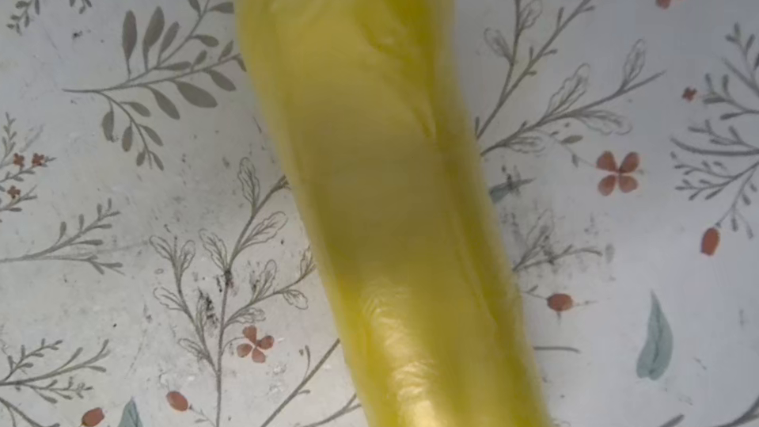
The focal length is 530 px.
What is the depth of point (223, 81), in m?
0.176
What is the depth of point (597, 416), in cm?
17.9
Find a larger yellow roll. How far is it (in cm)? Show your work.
Position in the image: (343, 8)
Opposite edges: (314, 256), (494, 216)
Size in pixels = √((494 − 314)² + (256 − 216)²) = 184 px
Actual size ≈ 4.7 cm
Distance = focal length × actual size / size in pixels = 530 × 4.7 / 184 = 13.5 cm
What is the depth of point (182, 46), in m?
0.176
